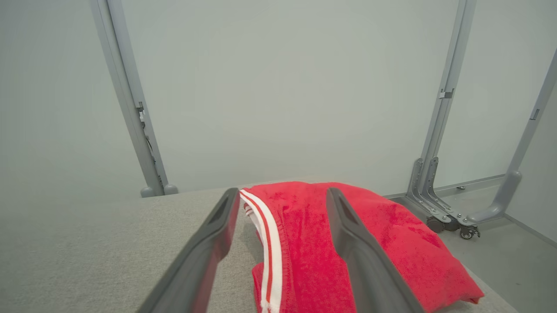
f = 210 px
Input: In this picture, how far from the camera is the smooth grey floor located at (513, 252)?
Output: 26.1 inches
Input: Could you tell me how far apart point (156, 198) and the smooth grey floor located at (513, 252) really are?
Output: 41.9 inches
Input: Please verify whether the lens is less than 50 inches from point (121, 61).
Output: yes
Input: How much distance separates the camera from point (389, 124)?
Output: 30.8 inches
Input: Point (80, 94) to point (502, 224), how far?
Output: 57.9 inches
